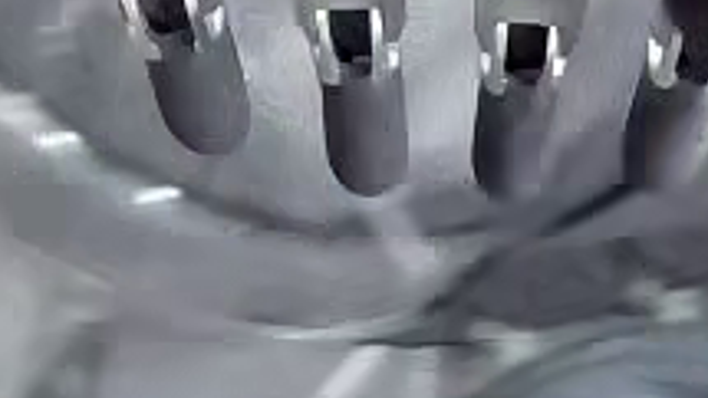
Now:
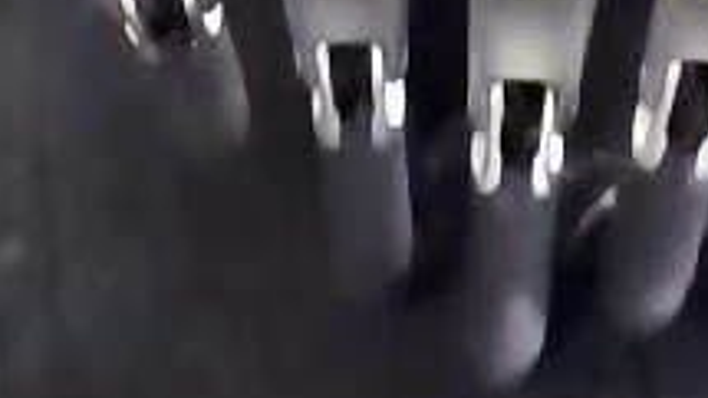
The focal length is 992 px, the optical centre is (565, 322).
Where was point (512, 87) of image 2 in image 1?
on the gripper
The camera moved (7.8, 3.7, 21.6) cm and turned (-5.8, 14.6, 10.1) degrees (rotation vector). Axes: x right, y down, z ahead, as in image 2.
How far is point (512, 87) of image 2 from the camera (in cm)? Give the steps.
Same point in image 1: it moves with the camera, so can't triangulate
Estimated depth ≈ 12.9 cm
